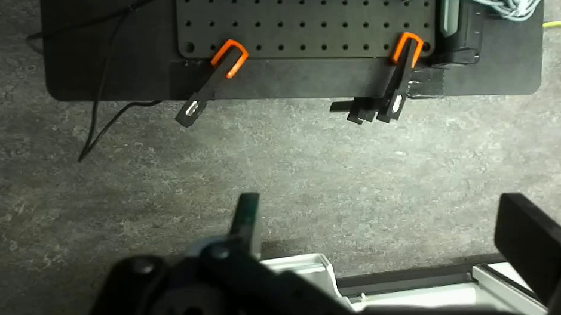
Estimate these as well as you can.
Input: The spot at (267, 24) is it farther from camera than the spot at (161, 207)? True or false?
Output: false
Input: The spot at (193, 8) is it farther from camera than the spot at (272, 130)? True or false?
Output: false
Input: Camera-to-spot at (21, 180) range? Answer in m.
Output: 1.5m
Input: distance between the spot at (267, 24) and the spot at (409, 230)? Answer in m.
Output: 1.2m
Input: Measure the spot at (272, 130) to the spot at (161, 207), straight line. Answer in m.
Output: 0.5m
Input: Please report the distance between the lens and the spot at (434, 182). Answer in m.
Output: 1.5m
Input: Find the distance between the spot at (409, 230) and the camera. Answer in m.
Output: 1.6m
